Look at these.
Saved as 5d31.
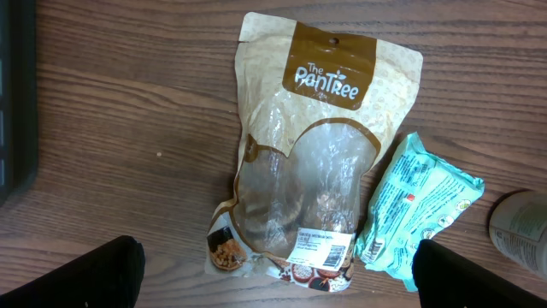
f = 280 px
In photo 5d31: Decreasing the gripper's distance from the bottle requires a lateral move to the right.
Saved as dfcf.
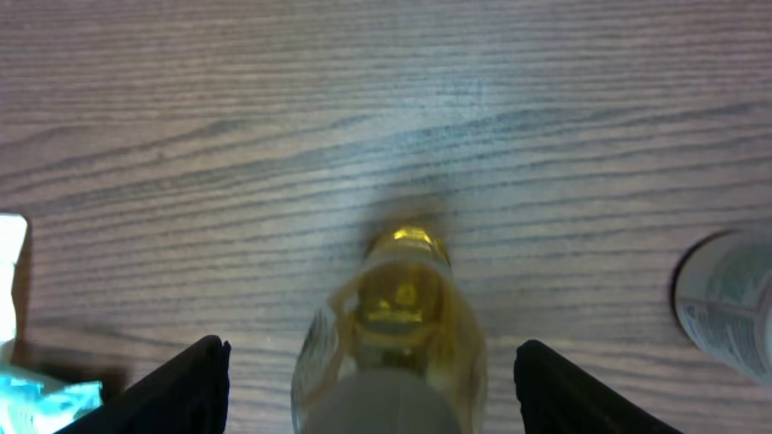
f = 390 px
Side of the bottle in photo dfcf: right.
